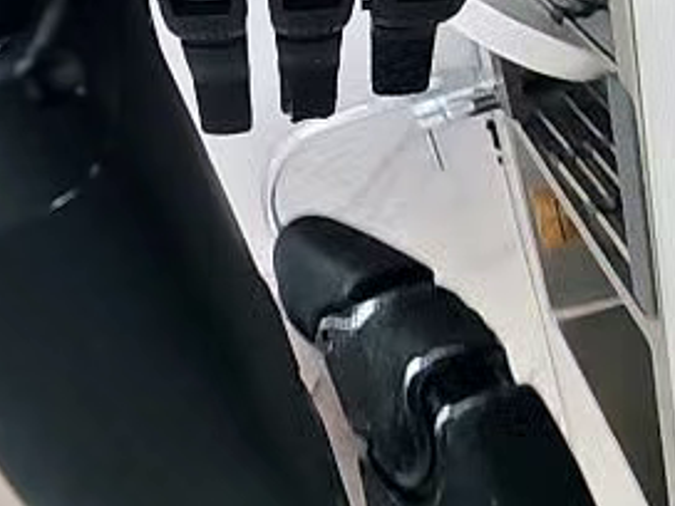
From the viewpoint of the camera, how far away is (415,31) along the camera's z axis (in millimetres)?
146

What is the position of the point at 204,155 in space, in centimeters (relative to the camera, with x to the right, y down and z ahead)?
(-1.3, -0.9, 6.9)

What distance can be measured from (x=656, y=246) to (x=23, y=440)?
54.4cm

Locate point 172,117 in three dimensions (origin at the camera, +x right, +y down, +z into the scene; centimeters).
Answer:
(-1.5, -1.2, 6.4)

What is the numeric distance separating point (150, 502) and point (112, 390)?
0.50 inches

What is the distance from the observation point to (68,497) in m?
0.066

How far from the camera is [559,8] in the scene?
0.525m

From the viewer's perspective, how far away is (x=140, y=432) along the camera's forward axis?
0.065 meters

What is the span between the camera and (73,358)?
0.060m

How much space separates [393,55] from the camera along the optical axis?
6.13 inches

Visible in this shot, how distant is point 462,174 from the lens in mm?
1059

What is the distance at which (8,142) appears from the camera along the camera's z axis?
5.2 centimetres

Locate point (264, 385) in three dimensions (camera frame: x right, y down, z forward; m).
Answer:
(-0.007, 0.013, 0.073)

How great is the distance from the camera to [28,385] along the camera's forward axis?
59 mm
